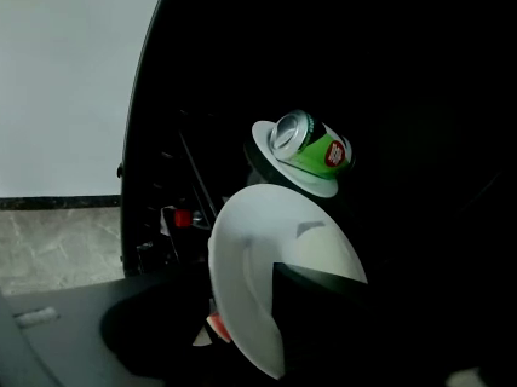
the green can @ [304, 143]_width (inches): 2.4
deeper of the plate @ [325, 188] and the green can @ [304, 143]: plate
